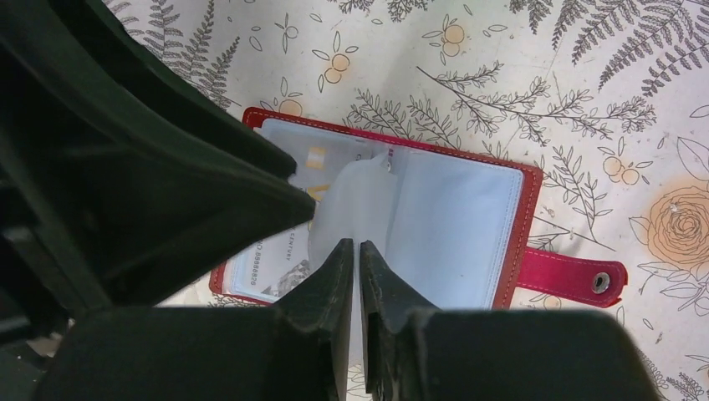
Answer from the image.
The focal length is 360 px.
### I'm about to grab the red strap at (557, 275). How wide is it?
about 2.0 cm

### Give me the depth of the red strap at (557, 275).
about 17.9 cm

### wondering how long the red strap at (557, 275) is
about 4.7 cm

